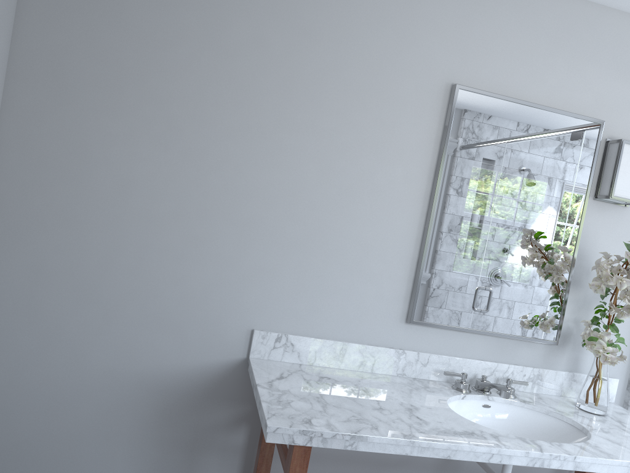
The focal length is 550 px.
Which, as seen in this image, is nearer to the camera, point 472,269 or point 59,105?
point 59,105

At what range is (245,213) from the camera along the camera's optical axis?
2071mm

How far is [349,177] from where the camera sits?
2139mm

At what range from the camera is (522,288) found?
7.54 ft

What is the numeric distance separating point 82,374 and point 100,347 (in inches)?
4.7

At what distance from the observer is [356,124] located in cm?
213

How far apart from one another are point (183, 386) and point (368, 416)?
2.50 feet

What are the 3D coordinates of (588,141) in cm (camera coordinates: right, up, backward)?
(116, 40, -230)

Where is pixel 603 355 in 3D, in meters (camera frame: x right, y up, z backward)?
(1.10, -0.46, -2.09)

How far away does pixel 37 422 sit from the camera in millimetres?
1985

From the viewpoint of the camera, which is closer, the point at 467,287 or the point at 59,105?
the point at 59,105

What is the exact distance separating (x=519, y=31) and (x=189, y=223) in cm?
154

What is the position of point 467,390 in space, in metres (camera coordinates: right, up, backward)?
(0.61, -0.61, -2.18)

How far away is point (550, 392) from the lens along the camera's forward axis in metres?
2.38

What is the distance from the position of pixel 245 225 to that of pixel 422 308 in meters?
0.79

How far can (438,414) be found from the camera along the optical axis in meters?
1.85

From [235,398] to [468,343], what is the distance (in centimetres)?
99

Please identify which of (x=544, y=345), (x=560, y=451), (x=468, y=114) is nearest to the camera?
(x=560, y=451)

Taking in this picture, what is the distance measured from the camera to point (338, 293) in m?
2.17

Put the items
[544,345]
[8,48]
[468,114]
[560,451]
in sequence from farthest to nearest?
1. [544,345]
2. [468,114]
3. [8,48]
4. [560,451]

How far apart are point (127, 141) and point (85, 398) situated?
0.95m

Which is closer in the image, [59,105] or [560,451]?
[560,451]

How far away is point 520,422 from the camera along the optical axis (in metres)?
2.18
